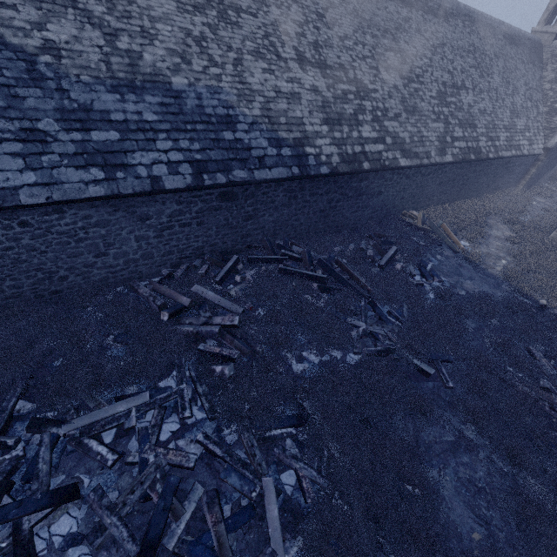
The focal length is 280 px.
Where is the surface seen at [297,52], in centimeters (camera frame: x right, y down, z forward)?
(63, -756, 932)

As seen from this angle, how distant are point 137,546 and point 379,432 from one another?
440 centimetres

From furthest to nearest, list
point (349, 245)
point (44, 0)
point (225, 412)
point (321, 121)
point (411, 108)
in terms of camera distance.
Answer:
1. point (411, 108)
2. point (349, 245)
3. point (321, 121)
4. point (44, 0)
5. point (225, 412)

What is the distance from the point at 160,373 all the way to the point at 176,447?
59.7 inches

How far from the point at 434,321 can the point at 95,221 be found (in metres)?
9.26

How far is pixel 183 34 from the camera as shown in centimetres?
734

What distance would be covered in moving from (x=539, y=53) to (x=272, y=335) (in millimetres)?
30817

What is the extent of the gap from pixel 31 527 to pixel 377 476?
5.37 metres

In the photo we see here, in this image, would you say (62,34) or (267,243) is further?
(267,243)

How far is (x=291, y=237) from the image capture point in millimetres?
10383

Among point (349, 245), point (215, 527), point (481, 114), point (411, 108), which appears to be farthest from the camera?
point (481, 114)

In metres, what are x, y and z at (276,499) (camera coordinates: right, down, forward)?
(-0.04, 3.63, 4.57)

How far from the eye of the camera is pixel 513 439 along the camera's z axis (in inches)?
232

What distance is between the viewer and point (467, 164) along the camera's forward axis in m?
14.5

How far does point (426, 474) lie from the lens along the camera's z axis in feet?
17.4

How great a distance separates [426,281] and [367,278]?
8.37ft

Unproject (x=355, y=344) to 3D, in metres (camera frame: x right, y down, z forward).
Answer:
(2.02, 1.72, 7.31)

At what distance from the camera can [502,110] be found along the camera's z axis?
1658cm

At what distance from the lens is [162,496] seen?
172 inches

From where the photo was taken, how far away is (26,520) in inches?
157

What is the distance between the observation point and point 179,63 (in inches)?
283

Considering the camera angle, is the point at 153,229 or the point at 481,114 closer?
the point at 153,229

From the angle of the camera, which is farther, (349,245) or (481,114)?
(481,114)
